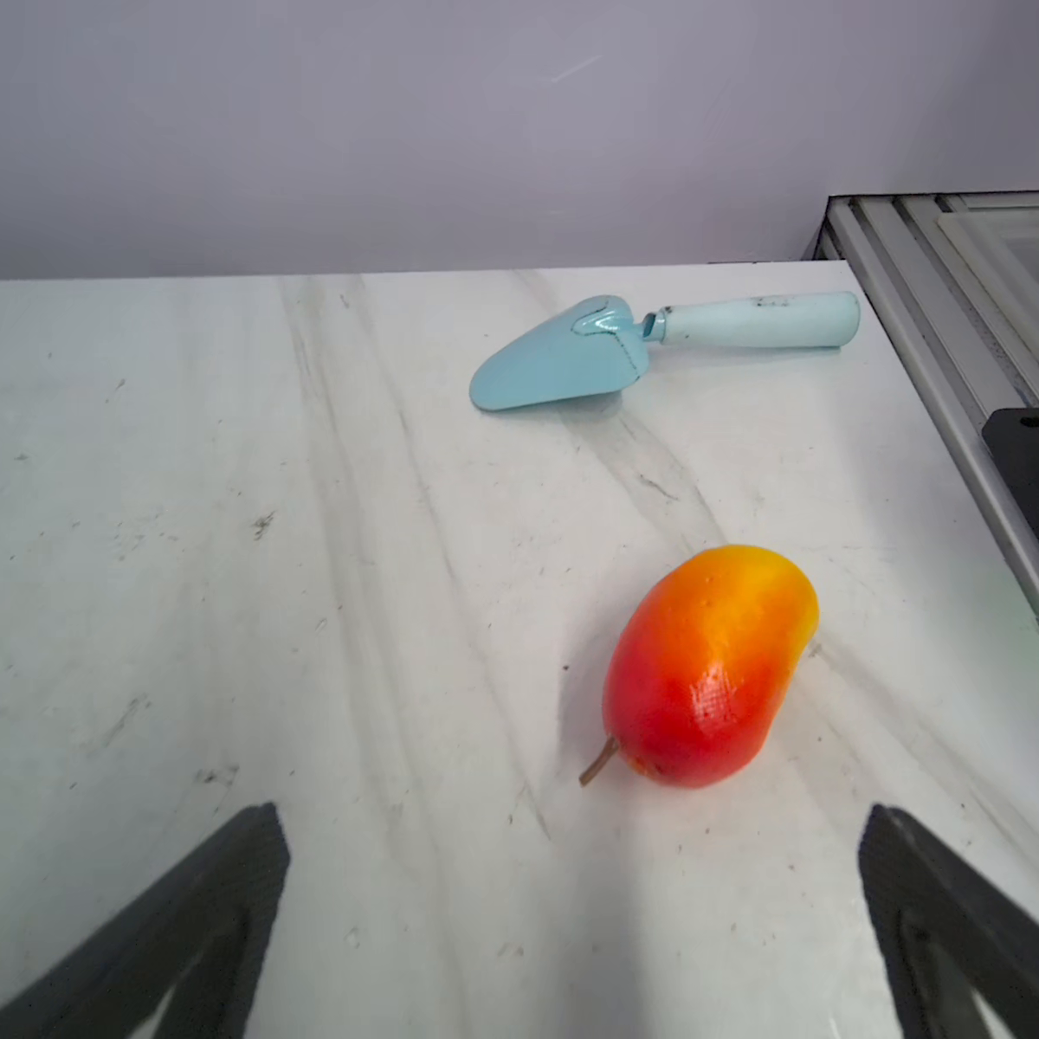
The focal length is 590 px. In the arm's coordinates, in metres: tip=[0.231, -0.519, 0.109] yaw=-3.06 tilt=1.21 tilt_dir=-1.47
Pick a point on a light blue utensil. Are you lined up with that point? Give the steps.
Light blue utensil: at (584, 355)
Spot straight below the gripper: (593, 943)
Error right in the picture ≈ 0.003 m
Error up in the picture ≈ 0.207 m
Picture right, in the arm's axes = (cos(yaw), sin(yaw)) = (cos(-3.06), sin(-3.06)) = (-0.997, -0.082)
Picture up, in the arm's axes = (-sin(yaw), cos(yaw)) = (0.082, -0.997)
Move = error right × picture right + error up × picture up = 0.003 × (-0.997, -0.082) + 0.207 × (0.082, -0.997) = (0.014, -0.207) m
Target = tip + move = (0.231, -0.519) + (0.014, -0.207) = (0.245, -0.726) m
Length of the move = √(0.014² + (-0.207)²) = 0.207 m
Lined up (within 0.02 m)? 0.207 ≥ 0.02, so no
